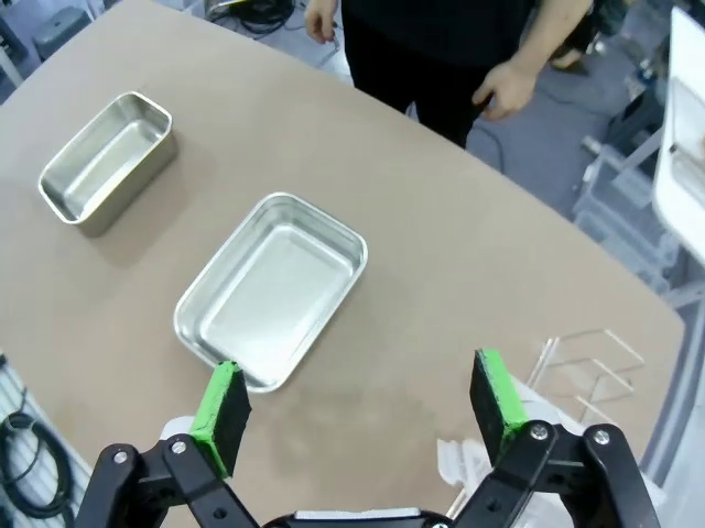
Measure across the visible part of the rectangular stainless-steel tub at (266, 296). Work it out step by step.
Real size ~ 19.2 cm
Opposite edges: (216, 363), (323, 212)
Size in pixels = sqrt((323 - 216)**2 + (363 - 212)**2) = 185 px
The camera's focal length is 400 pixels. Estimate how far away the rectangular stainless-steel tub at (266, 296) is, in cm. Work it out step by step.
Depth = focal length * real size / size in pixels = 400 * 19.2 / 185 = 41.5 cm
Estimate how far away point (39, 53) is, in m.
1.213
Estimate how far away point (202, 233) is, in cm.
44.5
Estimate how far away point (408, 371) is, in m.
0.407
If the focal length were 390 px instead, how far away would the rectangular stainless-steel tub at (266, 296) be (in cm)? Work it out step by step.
Depth = focal length * real size / size in pixels = 390 * 19.2 / 185 = 40.5 cm
